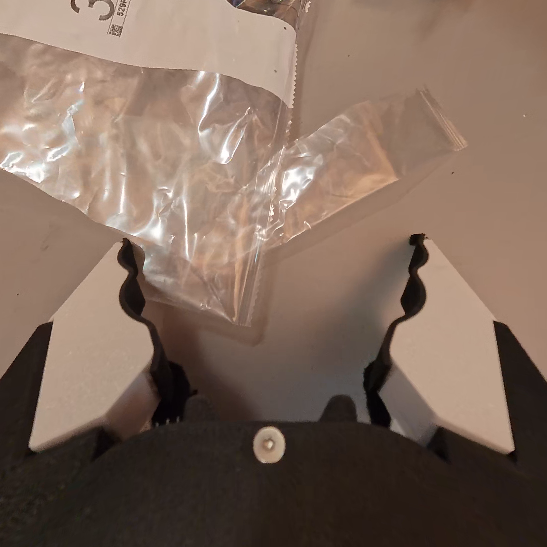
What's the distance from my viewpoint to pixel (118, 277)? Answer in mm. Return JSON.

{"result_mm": 96}

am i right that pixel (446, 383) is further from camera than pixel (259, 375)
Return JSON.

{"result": false}

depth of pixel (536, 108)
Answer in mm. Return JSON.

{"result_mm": 147}

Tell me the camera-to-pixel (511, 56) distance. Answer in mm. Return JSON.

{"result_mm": 150}

